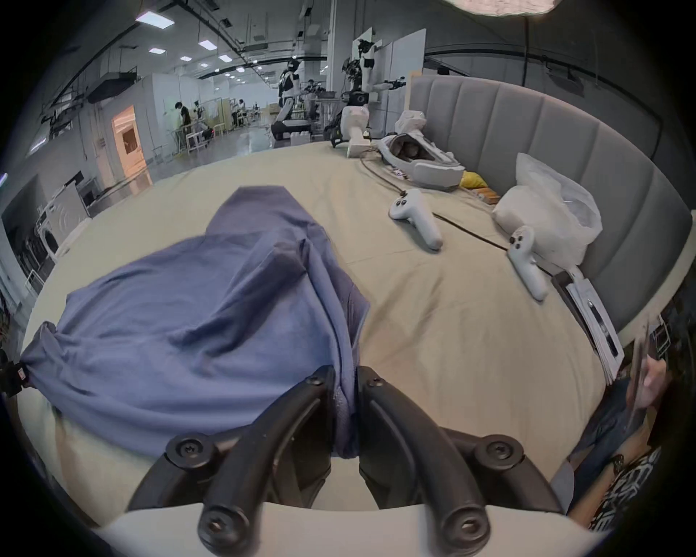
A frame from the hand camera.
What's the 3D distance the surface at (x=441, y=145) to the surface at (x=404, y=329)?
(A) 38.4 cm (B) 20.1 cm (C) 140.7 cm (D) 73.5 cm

D

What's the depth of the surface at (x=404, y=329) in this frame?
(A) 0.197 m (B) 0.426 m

A

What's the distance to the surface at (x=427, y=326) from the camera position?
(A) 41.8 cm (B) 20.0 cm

B

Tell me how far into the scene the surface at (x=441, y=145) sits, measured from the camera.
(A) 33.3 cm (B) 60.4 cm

B

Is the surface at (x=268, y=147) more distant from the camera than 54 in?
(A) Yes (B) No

A

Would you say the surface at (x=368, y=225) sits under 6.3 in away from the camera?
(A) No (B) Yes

A

